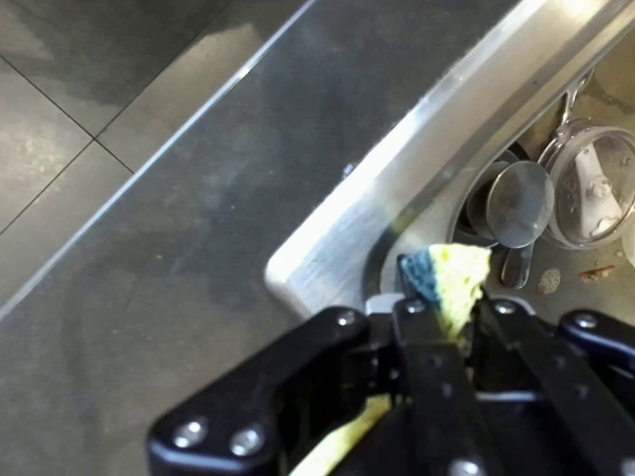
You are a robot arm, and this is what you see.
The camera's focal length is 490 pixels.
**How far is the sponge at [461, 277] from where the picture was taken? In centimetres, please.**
14.2

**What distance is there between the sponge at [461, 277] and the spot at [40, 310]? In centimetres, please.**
13.8

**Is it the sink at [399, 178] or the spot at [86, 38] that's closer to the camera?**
sink at [399, 178]

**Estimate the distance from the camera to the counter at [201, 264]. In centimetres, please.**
17.0

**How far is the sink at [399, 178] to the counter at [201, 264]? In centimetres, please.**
7.5

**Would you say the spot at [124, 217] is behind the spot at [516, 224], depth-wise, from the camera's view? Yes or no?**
No

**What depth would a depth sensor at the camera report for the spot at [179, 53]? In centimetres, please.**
94.4

